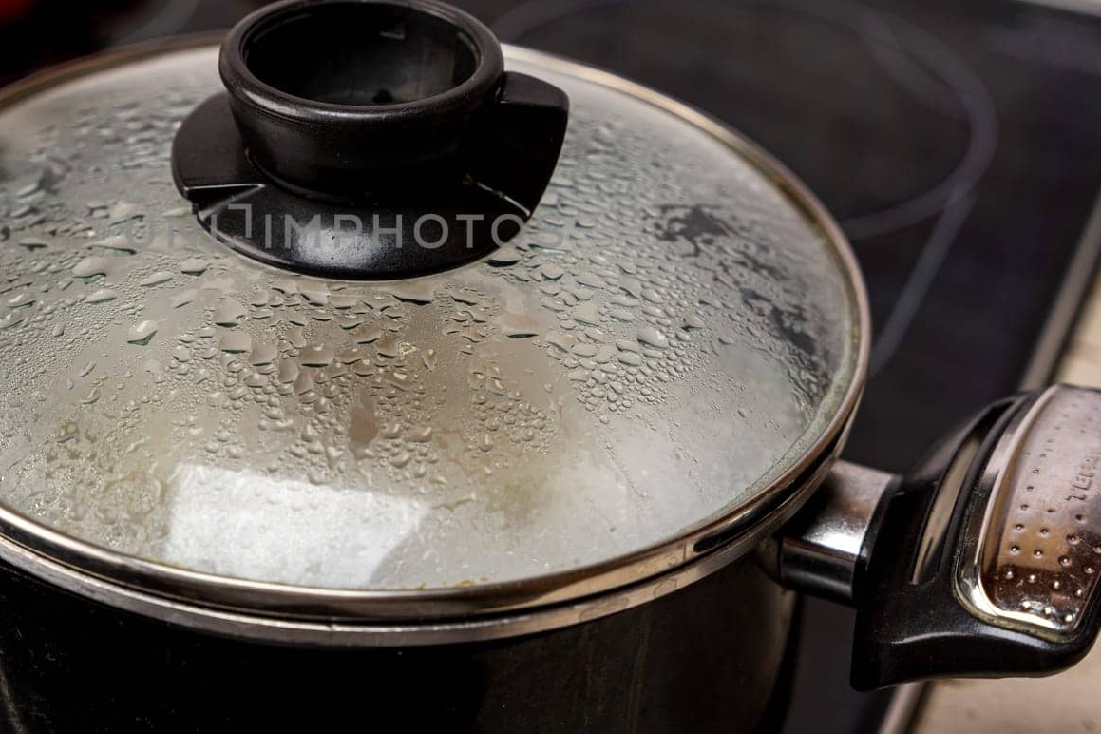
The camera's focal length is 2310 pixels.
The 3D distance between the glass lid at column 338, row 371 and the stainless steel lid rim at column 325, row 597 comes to 4.9 cm.
